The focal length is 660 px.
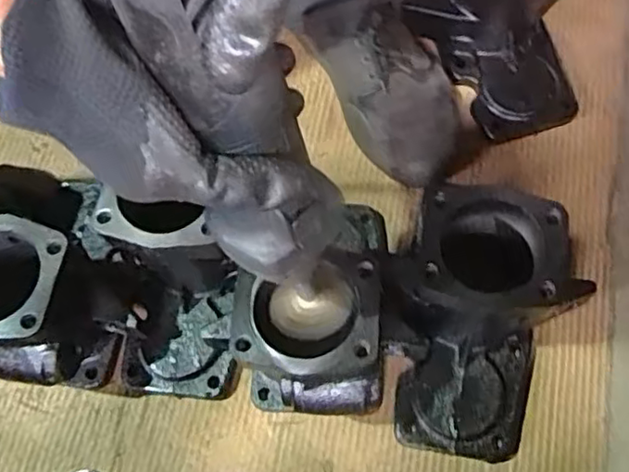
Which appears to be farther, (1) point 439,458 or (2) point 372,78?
(2) point 372,78

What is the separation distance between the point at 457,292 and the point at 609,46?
0.365 meters

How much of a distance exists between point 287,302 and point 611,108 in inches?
15.41

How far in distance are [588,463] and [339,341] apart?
239mm

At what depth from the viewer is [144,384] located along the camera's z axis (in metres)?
0.555

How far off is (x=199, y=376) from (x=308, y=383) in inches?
5.28

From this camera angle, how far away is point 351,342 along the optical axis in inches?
17.31

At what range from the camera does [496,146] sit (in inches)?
24.58

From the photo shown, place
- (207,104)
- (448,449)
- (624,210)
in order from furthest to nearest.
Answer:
1. (624,210)
2. (448,449)
3. (207,104)

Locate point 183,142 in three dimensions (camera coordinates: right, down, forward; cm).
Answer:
(-5.5, -4.0, 28.2)

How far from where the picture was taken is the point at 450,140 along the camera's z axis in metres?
0.606

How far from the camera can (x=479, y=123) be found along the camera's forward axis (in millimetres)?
640

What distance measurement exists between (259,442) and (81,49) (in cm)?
37.5

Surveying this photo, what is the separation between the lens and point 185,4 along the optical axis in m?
0.248

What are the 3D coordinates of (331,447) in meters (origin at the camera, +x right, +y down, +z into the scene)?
(0.014, 0.173, 0.536)

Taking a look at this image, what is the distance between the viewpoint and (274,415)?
550 mm

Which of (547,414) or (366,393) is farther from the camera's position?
(547,414)

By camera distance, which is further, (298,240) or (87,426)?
(87,426)

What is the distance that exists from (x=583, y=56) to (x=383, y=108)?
8.68 inches

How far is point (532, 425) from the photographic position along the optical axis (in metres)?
0.529

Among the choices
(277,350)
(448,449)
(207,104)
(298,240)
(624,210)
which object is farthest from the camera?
(624,210)

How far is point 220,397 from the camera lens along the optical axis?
55.7cm

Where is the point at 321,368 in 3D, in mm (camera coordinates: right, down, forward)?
(5, 88, 439)
